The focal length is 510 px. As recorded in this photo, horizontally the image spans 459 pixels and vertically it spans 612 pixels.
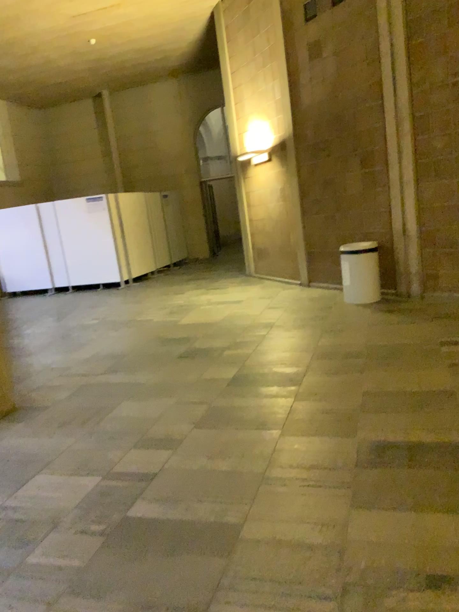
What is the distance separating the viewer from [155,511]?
2.46 m

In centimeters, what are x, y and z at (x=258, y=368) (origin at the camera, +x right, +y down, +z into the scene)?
(26, 59, 439)

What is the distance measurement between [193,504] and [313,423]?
1.03 m

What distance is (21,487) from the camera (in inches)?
112

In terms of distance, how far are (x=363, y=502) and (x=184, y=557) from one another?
83 centimetres

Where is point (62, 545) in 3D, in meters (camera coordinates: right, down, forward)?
(-0.75, 1.10, 2.29)

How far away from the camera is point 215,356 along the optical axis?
4.86m

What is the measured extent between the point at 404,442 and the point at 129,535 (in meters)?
1.53

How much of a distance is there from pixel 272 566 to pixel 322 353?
8.89ft

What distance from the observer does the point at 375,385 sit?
370 cm

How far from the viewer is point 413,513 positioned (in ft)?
7.17

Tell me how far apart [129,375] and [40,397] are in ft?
2.51

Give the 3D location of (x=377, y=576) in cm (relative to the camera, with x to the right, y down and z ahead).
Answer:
(55, 102, 187)

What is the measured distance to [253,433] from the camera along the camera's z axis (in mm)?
3178

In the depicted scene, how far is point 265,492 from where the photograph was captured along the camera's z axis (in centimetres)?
250

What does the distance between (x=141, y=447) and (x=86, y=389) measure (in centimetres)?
137

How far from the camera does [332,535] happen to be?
2115mm

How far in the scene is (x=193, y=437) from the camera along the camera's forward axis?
321 centimetres
